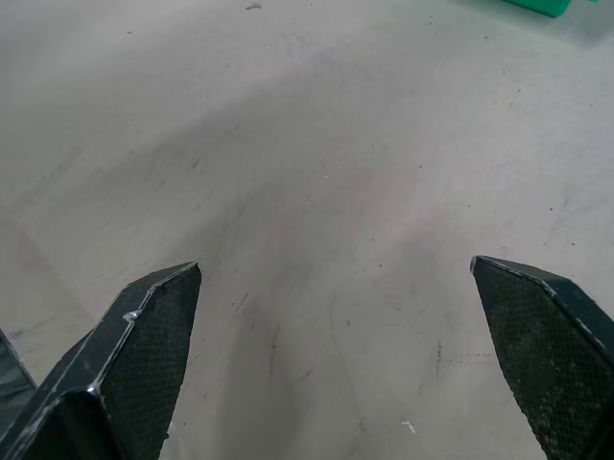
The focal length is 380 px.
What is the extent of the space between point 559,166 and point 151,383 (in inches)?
6.36

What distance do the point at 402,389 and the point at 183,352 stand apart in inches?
2.47

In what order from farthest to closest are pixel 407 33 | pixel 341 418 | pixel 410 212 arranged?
pixel 407 33 → pixel 410 212 → pixel 341 418

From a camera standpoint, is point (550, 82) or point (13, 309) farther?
point (550, 82)

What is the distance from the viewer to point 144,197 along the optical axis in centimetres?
14.4

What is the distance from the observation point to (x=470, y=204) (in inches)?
5.52

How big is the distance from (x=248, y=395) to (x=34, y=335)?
70 mm

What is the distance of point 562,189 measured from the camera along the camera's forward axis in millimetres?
143

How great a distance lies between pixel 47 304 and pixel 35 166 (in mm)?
64

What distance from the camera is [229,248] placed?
13.2 cm

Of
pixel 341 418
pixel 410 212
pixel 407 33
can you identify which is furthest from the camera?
pixel 407 33

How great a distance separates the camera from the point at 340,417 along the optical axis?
0.105 m

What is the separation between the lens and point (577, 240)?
0.132 metres

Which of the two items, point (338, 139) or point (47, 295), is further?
point (338, 139)

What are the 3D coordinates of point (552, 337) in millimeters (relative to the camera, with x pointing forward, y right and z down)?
(70, 47, 20)

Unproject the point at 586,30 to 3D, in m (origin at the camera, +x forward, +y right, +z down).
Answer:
(0.189, 0.144, -0.101)

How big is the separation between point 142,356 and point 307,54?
0.538 feet

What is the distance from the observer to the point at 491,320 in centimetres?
9.2

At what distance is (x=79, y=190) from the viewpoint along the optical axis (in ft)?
0.479

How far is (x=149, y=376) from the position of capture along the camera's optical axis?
6.9 centimetres

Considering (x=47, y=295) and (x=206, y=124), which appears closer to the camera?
(x=47, y=295)

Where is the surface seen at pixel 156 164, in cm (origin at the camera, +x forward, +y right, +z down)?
(15.2, -5.8, -2.6)
